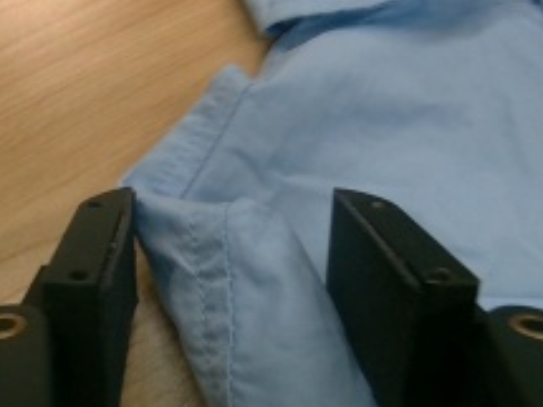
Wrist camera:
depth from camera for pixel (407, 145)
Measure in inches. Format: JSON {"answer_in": 5.4}
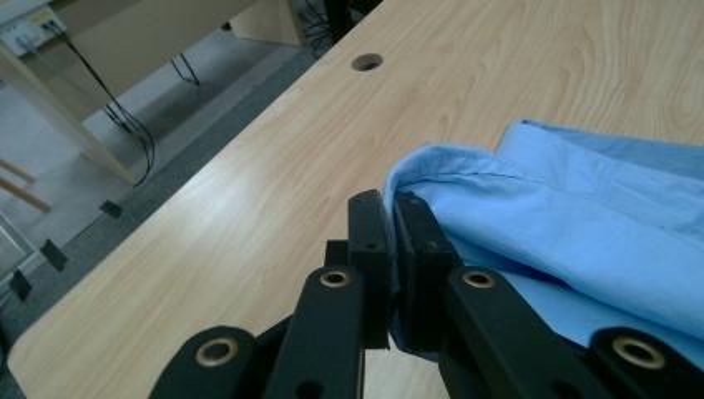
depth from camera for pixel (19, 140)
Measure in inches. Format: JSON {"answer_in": 85.8}
